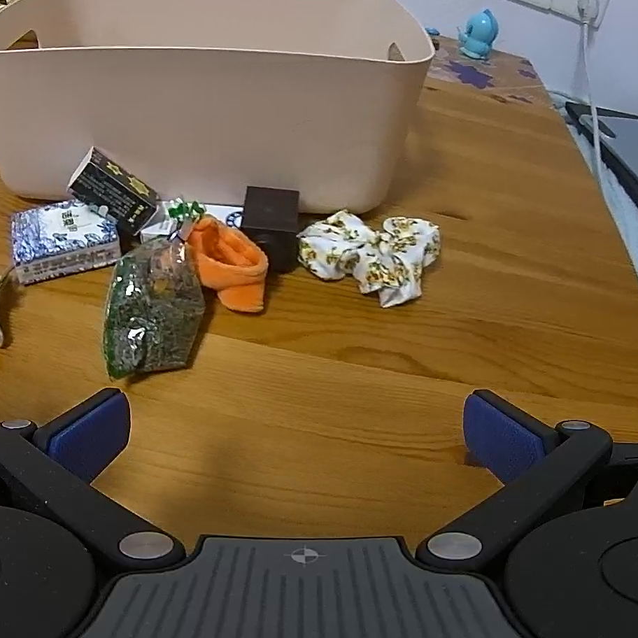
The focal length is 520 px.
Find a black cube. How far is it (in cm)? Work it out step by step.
Position in the image: (271, 220)
Opposite edges: (240, 229), (299, 231)
Apparent span = √((299 − 240)² + (231 − 229)²) = 59 px
True span ≈ 3.2 cm
Distance = focal length × true span ÷ apparent span = 520 × 3.2 ÷ 59 = 28.2 cm
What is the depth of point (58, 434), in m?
0.093
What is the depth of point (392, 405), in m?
0.248
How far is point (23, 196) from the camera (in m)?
0.324
